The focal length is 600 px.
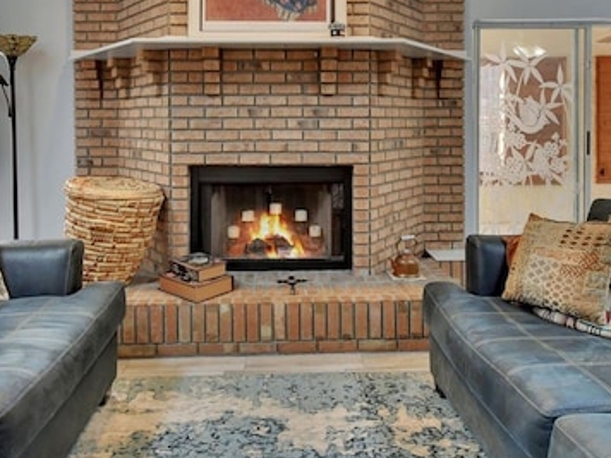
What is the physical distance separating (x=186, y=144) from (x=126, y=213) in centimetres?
56

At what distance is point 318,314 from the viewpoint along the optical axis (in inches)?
122

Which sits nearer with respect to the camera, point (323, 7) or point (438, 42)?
point (323, 7)

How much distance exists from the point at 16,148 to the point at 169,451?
280 cm

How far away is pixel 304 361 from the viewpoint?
2.98 metres

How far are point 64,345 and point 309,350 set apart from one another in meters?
1.46

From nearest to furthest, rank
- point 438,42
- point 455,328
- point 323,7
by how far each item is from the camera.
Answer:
point 455,328, point 323,7, point 438,42

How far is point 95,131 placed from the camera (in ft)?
13.3

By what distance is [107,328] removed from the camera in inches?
89.5

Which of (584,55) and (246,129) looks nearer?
(246,129)

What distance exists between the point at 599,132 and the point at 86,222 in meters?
5.82

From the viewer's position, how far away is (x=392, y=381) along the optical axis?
106 inches

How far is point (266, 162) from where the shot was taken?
3.52 meters

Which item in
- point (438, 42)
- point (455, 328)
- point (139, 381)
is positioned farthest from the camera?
point (438, 42)

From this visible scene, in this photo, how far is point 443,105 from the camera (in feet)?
13.4

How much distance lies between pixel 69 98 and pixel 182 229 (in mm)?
1384

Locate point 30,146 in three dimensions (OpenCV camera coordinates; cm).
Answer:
(-192, -58, 410)

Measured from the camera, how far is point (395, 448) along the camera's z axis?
2100mm

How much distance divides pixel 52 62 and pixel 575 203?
381cm

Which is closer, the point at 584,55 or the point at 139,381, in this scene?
the point at 139,381

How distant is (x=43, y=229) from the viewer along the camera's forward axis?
13.7 feet

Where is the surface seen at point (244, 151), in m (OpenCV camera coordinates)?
(-0.36, -0.46, 3.51)

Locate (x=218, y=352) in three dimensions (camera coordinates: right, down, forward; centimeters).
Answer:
(-44, 63, 309)
